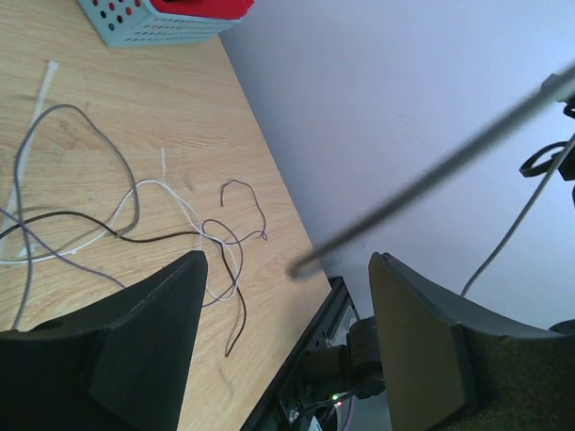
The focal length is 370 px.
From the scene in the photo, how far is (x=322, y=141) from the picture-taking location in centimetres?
78.6

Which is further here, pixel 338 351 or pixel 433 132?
pixel 433 132

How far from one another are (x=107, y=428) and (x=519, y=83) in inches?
30.29

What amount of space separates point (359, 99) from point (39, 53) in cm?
55.4

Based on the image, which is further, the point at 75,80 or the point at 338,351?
the point at 338,351

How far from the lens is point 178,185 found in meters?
0.46

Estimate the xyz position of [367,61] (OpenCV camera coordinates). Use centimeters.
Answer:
(15.6, -30.1, 72.2)

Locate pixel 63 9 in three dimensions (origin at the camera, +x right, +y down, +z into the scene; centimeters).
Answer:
(-24.2, -22.2, 39.5)

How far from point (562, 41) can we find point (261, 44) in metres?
0.55

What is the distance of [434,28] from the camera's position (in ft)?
2.19

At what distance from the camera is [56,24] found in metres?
0.38

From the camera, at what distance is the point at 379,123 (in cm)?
73.8

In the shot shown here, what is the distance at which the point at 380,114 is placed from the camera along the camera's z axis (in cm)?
73.4

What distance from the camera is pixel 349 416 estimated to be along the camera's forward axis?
0.60m

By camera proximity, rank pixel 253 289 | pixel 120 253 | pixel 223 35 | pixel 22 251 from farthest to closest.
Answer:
pixel 223 35 → pixel 253 289 → pixel 120 253 → pixel 22 251

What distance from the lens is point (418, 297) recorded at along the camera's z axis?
9.3 centimetres

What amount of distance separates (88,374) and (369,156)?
73.9 cm

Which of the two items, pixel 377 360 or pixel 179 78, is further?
pixel 179 78

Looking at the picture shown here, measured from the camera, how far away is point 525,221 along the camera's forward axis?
0.68 metres

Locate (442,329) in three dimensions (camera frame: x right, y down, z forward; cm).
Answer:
(3.2, 2.4, 7.6)

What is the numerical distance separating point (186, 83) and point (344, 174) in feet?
1.22

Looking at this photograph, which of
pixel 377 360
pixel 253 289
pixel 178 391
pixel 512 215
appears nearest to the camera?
pixel 178 391

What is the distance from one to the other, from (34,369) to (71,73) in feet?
1.33
